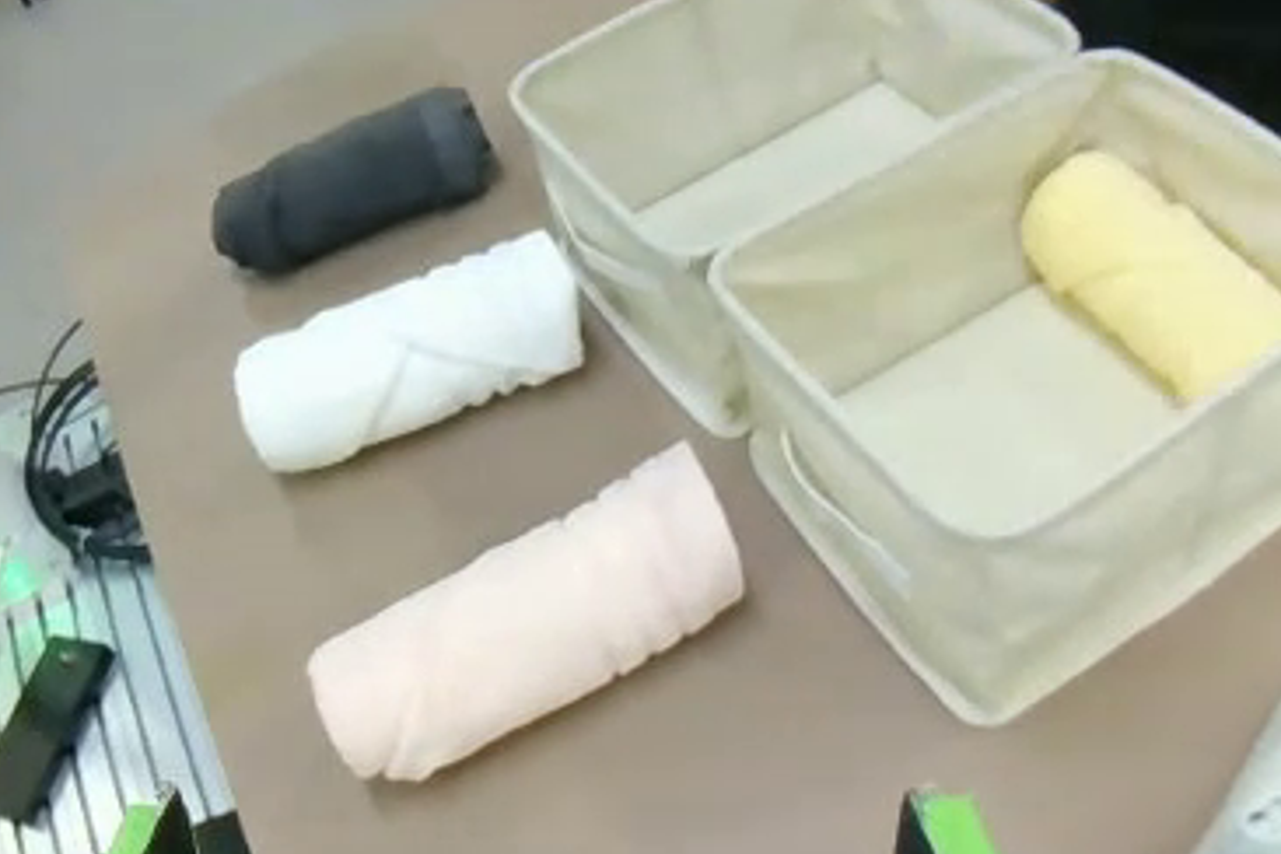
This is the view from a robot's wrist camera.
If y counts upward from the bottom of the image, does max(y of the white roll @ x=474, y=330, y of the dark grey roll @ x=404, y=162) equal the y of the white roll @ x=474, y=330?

no

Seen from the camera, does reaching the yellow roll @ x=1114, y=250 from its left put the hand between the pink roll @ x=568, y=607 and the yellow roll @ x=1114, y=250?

yes

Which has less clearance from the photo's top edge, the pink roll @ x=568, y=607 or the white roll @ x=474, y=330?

the white roll

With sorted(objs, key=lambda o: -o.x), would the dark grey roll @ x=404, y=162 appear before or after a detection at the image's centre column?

after

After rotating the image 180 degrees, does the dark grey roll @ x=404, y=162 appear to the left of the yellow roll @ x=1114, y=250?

no

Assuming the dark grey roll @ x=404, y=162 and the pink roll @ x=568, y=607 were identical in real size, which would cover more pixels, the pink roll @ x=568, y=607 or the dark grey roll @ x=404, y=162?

the pink roll

